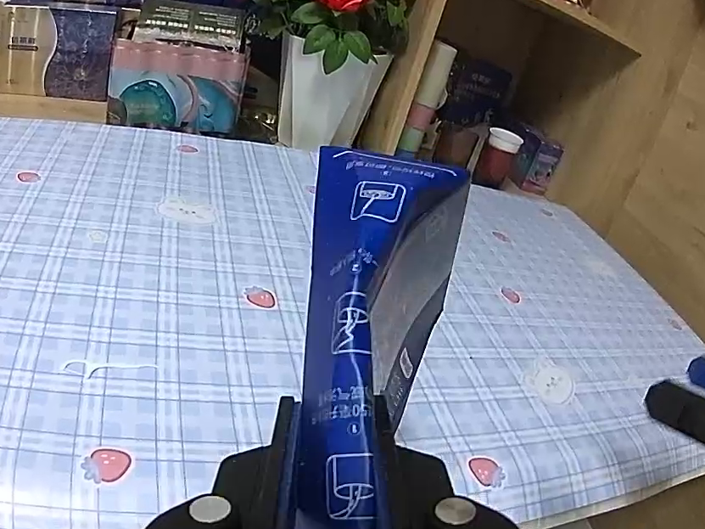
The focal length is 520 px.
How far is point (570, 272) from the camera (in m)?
0.690
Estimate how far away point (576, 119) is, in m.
0.945
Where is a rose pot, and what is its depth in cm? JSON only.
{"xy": [321, 108], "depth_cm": 77.1}
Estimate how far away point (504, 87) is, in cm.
106.8
